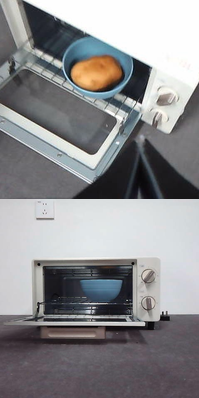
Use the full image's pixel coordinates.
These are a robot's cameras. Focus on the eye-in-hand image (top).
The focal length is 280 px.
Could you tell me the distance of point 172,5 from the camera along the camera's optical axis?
46.9 cm

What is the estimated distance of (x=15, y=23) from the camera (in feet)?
1.74

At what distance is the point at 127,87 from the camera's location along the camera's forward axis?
54.6cm

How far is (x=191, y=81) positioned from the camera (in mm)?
395

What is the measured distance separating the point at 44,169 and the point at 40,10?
0.931 feet

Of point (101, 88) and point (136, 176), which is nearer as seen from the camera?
point (136, 176)

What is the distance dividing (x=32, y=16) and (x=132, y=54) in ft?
0.68

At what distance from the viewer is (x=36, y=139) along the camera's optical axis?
0.53 metres

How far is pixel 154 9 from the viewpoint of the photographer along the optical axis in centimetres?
46.1

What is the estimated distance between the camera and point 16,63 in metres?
0.63

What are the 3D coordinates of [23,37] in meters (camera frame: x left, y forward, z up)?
(0.141, 0.562, 0.117)

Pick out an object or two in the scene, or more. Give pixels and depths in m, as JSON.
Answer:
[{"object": "orange-brown potato", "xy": [96, 72], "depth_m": 0.475}, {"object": "bowl", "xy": [72, 62], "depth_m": 0.517}]

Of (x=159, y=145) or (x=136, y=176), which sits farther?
(x=159, y=145)

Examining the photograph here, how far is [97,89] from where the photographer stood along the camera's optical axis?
48.1 centimetres

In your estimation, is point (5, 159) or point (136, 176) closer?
point (136, 176)

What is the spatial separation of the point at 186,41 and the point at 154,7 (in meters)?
0.08

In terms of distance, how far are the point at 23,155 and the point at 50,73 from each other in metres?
0.17

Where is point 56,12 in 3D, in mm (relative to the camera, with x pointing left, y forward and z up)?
(65, 446, 134)
